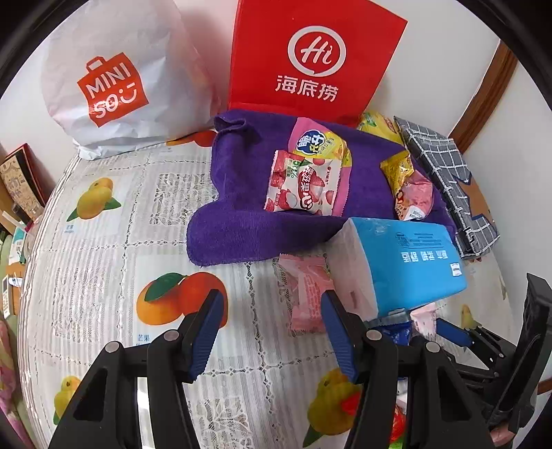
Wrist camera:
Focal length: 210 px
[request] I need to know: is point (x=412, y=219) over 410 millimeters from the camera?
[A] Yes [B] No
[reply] B
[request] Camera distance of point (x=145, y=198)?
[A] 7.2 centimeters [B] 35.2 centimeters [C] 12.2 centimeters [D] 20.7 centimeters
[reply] D
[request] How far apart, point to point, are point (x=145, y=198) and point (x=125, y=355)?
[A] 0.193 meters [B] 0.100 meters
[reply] A
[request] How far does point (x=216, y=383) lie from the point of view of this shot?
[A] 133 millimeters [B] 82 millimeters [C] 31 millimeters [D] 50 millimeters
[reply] A
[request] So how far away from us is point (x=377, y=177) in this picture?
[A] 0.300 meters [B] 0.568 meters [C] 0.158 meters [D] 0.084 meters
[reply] A
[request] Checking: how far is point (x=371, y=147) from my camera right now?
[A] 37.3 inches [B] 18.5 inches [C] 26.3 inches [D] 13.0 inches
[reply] D
